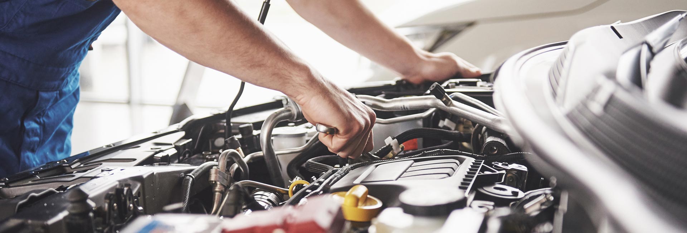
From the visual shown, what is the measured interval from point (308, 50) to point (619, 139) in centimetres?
802

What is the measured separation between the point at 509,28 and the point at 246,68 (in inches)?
71.7

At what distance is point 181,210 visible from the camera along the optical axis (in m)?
0.56

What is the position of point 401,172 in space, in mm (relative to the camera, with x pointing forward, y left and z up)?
(633, -86, -82)

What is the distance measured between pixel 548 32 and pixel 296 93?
1712 mm

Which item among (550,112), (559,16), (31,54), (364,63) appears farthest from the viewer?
(364,63)

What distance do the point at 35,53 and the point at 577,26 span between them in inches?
80.3

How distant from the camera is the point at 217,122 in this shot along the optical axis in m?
1.10

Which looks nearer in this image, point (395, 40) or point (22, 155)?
point (22, 155)

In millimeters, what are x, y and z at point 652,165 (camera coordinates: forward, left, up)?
(325, -234, -37)

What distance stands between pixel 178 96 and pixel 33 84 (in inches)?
98.6

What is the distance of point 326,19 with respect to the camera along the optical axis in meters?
1.38

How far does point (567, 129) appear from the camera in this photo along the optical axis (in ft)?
1.22

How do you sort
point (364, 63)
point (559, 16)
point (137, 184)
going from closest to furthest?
point (137, 184) → point (559, 16) → point (364, 63)

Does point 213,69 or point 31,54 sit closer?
point 213,69

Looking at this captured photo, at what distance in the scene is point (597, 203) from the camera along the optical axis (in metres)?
0.31

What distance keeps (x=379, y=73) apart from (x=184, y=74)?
1860mm

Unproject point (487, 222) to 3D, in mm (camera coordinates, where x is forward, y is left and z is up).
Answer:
(446, -149, -109)

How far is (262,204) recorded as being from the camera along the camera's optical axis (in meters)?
0.67

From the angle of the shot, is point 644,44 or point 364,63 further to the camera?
point 364,63

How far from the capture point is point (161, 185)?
2.21 ft

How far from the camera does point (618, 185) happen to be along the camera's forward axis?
0.31 m

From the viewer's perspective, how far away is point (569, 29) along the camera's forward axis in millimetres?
1981
